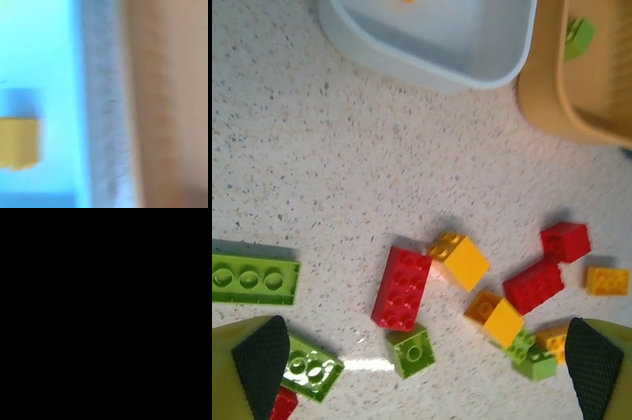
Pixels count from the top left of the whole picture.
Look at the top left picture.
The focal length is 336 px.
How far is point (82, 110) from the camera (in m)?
0.21
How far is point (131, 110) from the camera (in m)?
0.20
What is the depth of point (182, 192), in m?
0.25
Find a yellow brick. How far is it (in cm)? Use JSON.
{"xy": [14, 143], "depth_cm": 26.6}
